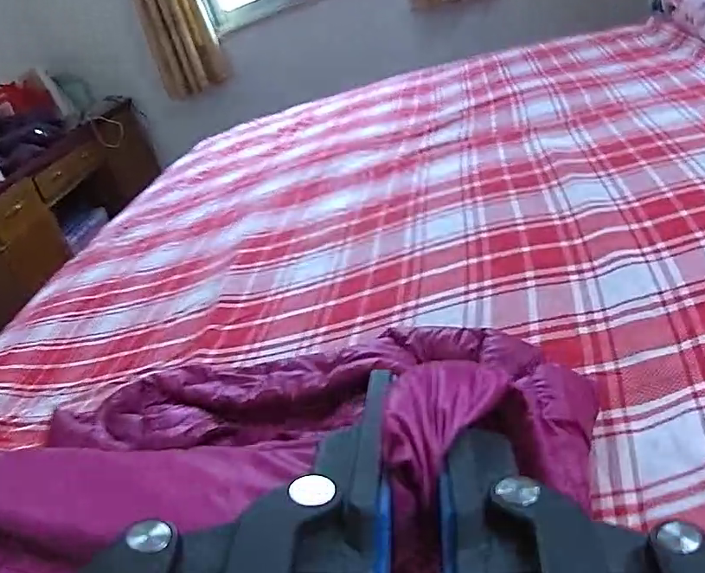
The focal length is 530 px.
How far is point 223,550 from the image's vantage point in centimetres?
7.4

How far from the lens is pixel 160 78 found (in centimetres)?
230.4

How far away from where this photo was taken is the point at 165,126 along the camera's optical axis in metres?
2.54

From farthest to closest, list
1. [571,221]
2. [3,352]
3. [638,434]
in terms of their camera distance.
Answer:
[3,352], [571,221], [638,434]

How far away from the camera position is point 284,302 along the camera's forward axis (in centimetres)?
56.5

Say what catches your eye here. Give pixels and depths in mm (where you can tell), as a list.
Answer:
- magenta padded jacket (182, 486)
- cluttered wooden desk (27, 217): 1831 mm

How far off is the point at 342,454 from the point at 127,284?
77.2 centimetres

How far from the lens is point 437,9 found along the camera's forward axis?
6.367ft

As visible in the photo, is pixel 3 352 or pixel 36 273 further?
pixel 36 273

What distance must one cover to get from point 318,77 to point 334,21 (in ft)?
0.88

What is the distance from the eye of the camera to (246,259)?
69.2 cm

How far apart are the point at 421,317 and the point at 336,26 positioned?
2001 mm

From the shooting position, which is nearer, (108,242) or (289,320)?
(289,320)

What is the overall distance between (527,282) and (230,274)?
380 millimetres

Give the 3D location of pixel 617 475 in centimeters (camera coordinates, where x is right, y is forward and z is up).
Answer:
(14.6, 26.0, -11.0)

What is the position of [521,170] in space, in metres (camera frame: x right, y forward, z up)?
(0.207, 0.621, 0.143)

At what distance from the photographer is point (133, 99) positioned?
2.50 meters

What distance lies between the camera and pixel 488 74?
3.574ft
